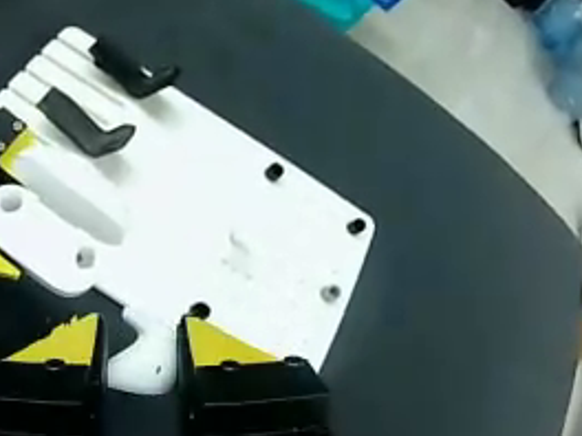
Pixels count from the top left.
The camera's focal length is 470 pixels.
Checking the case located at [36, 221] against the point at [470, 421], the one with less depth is the case located at [36, 221].
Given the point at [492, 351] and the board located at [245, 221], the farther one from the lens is the point at [492, 351].
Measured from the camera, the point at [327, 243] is 0.36 meters away.
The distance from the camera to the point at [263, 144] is 0.37 meters.
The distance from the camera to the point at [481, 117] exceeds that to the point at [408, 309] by 1.54 meters.
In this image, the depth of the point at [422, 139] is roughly 0.47 meters.
